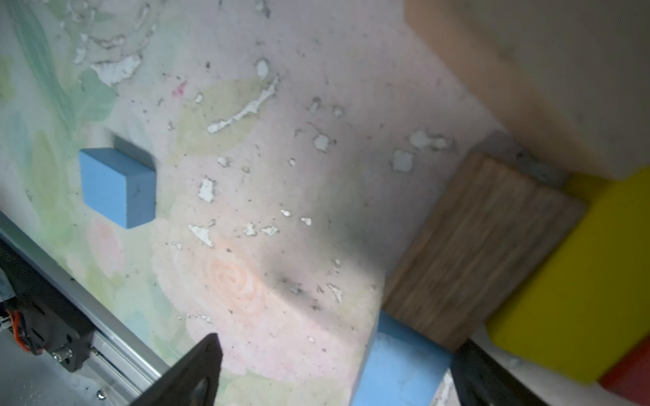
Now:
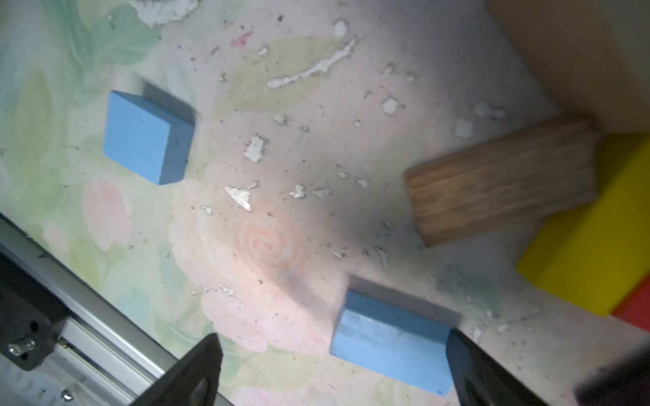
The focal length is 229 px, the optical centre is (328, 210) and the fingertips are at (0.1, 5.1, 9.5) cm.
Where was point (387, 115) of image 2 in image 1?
[320, 152]
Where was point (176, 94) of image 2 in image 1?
[138, 144]
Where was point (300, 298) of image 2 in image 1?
[267, 329]
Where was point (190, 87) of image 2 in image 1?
[147, 137]
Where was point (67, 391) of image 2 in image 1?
[101, 391]
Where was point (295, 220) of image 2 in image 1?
[251, 256]
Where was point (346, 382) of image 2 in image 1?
out of view
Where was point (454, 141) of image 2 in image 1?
[393, 175]
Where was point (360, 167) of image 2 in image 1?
[301, 205]
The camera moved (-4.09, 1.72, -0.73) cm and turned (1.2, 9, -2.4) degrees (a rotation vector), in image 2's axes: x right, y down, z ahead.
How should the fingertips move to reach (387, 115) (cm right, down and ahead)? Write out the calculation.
In image 1: (320, 152)
Lens distortion: small
Without the rotation = (320, 152) rotated by (-1.2, -9, 2.4) degrees = (286, 155)
Parallax in x = 286 − 387 = -101 px
Pixels from centre = 286 − 328 = -42 px
Depth = (focal length × move right − pixels from centre × move ahead) / parallax = (229 × (-4.09) − (-42) × (-0.73)) / (-101) = (-936.61 − 30.66) / (-101) = -967.27 / (-101) = 9.6 cm
Right of the camera ≈ 2.5 cm
Down from the camera ≈ -3.7 cm
From the fingertips = (right, down, depth) − fingertips = (2.5, -3.7, 9.6) − (0.1, 5.1, 9.5) = (2.4, -8.8, 0.1) cm
Would the fingertips close on that exact spot? no
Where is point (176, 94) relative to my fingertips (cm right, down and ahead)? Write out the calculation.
In image 1: (138, 144)
Lens distortion: small
Without the rotation = (138, 144) rotated by (-1.2, -9, 2.4) degrees = (73, 129)
Parallax in x = 73 − 176 = -103 px
Pixels from centre = 73 − 328 = -255 px
Depth = (focal length × move right − pixels from centre × move ahead) / parallax = (229 × (-4.09) − (-255) × (-0.73)) / (-103) = (-936.61 − 186.15) / (-103) = -1122.76 / (-103) = 10.9 cm
Right of the camera ≈ -7.2 cm
Down from the camera ≈ -5.2 cm
From the fingertips = (right, down, depth) − fingertips = (-7.2, -5.2, 10.9) − (0.1, 5.1, 9.5) = (-7.3, -10.3, 1.4) cm
Would the fingertips close on that exact spot? no
